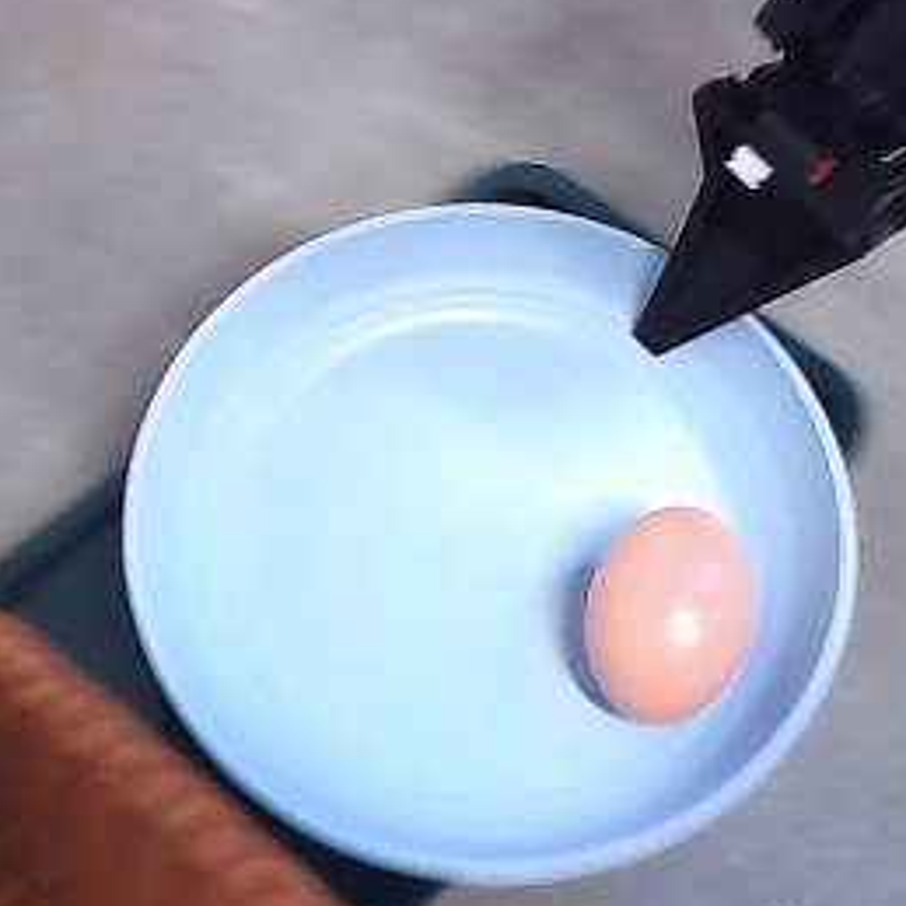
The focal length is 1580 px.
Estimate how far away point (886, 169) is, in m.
0.432
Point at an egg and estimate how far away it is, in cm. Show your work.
Position in the image: (676, 589)
Endpoints: (671, 508), (671, 718)
Apparent span = 718 - 508 = 210 px
True span ≈ 6.2 cm
Distance = focal length · true span / apparent span = 1580 · 6.2 / 210 = 46.6 cm
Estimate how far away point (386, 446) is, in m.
0.508
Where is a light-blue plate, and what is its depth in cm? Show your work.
Position in the image: (397, 449)
Endpoints: (198, 335), (773, 757)
Apparent span = √((773 - 198)² + (757 - 335)²) = 713 px
True span ≈ 21.8 cm
Distance = focal length · true span / apparent span = 1580 · 21.8 / 713 = 48.3 cm
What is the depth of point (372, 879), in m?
0.447
